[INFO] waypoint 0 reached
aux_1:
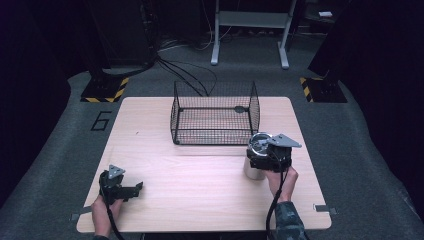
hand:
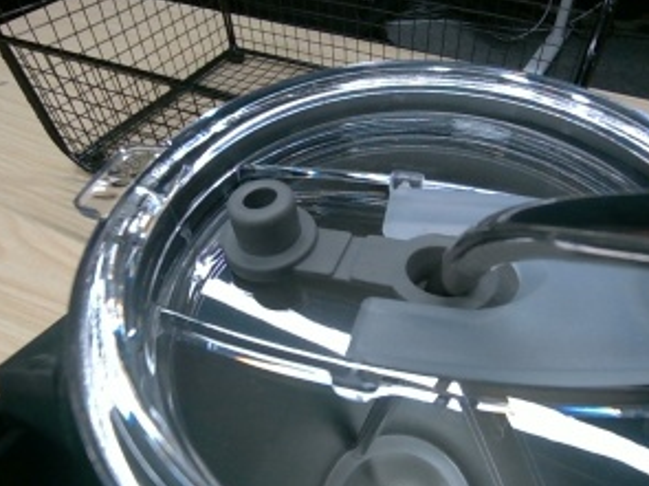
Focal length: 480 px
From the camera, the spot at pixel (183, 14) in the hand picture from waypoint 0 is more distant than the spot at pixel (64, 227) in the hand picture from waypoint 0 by 22.2 cm.
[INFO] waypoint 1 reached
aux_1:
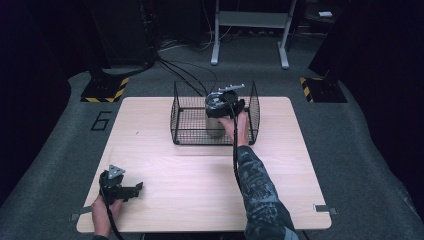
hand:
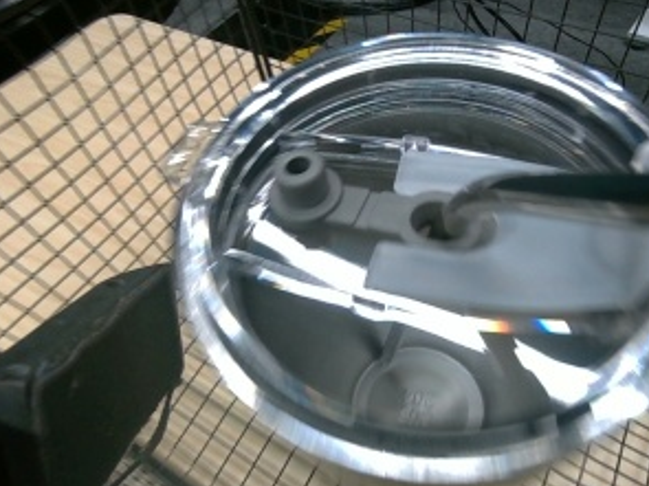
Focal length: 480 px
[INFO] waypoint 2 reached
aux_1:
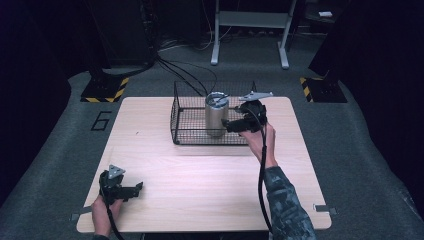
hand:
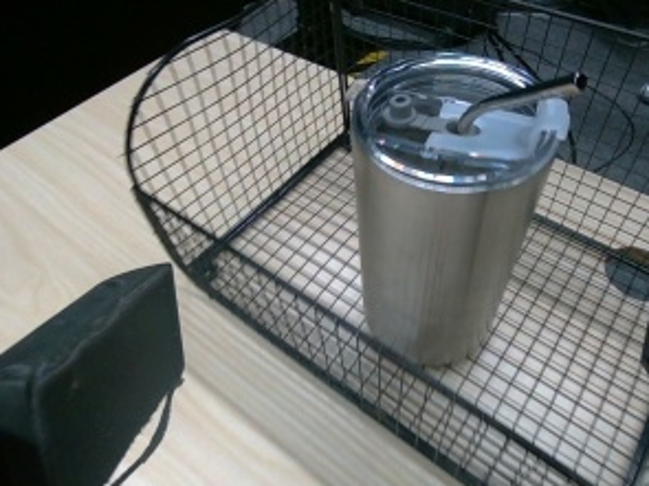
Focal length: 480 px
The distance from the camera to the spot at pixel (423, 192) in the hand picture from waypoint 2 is 18.0 cm.
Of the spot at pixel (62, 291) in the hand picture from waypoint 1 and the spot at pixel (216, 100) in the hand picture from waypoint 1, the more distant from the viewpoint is the spot at pixel (216, 100) in the hand picture from waypoint 1.
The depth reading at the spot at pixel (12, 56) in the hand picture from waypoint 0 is 30.8 cm.
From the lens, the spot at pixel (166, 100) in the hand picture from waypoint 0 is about 42.6 cm away.
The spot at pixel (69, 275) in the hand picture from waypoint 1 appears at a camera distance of 30.8 cm.
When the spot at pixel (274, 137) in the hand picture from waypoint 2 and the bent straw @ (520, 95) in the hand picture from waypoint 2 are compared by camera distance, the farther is the spot at pixel (274, 137) in the hand picture from waypoint 2.
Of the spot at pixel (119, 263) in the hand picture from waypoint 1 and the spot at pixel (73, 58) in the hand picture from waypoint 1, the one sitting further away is the spot at pixel (73, 58) in the hand picture from waypoint 1.
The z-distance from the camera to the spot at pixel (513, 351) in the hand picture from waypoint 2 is 30.3 cm.
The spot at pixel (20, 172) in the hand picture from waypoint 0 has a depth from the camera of 37.5 cm.
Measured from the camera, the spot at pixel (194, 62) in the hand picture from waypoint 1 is 41.5 cm away.
